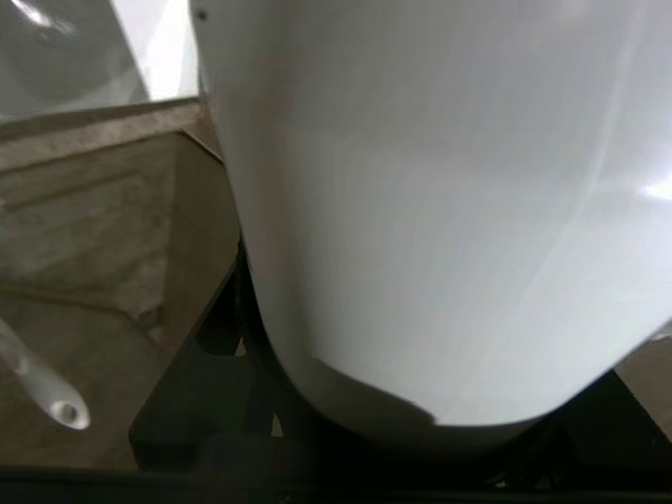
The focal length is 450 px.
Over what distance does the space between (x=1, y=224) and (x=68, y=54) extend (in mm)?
564

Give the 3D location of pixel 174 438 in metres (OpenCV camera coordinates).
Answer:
(-0.025, 0.029, 0.069)

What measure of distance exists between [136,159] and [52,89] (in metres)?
0.601

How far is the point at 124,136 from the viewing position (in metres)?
0.771

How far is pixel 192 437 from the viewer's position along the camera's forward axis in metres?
0.070

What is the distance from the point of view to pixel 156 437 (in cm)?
6.9

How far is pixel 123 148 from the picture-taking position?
0.757 metres

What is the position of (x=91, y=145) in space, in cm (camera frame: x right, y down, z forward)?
(-40.3, -17.6, 74.1)

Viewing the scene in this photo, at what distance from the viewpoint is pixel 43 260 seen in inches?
29.90

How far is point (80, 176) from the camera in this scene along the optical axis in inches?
28.30

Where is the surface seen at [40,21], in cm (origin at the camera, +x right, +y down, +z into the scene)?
(-13.8, -10.8, 20.9)

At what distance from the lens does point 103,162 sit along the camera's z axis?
29.17 inches

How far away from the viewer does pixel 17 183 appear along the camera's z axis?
626 millimetres

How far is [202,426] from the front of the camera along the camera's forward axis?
0.235ft
